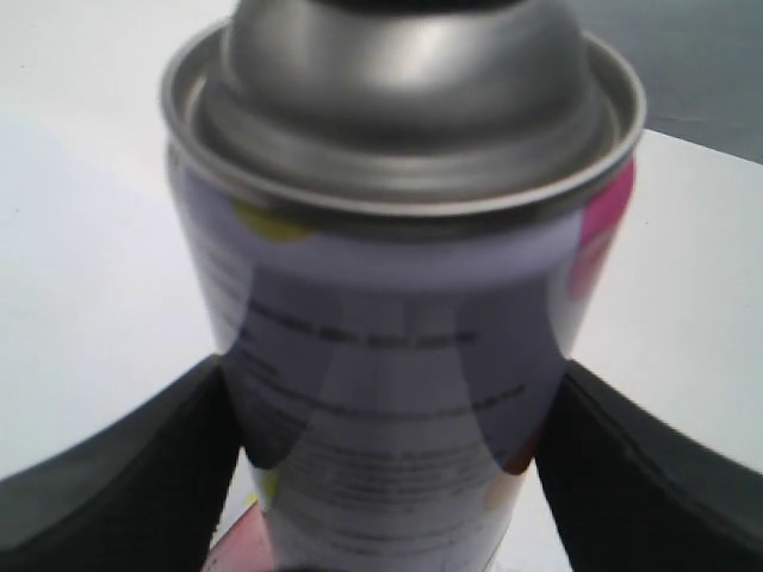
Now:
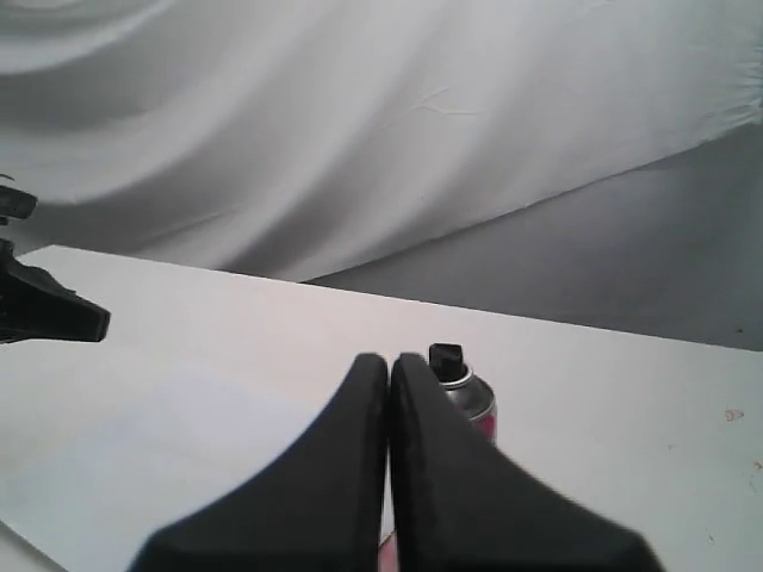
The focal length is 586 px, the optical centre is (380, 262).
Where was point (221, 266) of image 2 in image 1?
out of view
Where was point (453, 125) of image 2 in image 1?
out of view
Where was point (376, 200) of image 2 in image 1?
out of view
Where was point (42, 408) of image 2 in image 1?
out of view
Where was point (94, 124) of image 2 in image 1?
out of view
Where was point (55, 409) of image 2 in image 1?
out of view
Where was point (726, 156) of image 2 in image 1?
out of view
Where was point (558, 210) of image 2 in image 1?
out of view
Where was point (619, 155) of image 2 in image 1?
out of view
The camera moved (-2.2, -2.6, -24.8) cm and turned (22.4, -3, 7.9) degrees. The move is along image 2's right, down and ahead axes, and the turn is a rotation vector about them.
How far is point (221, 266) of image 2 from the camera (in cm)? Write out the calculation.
In image 1: out of view, so can't triangulate
Estimated depth ≈ 121.8 cm
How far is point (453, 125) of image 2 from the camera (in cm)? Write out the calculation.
In image 1: out of view, so can't triangulate
Estimated depth ≈ 94.5 cm
